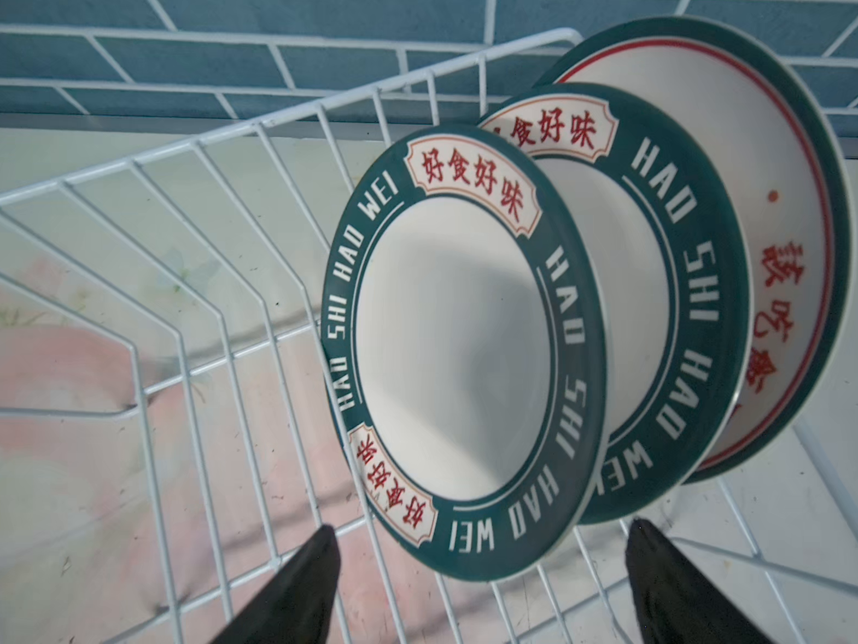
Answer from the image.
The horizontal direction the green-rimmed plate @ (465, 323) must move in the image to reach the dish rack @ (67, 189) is left.
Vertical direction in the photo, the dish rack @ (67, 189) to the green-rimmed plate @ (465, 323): down.
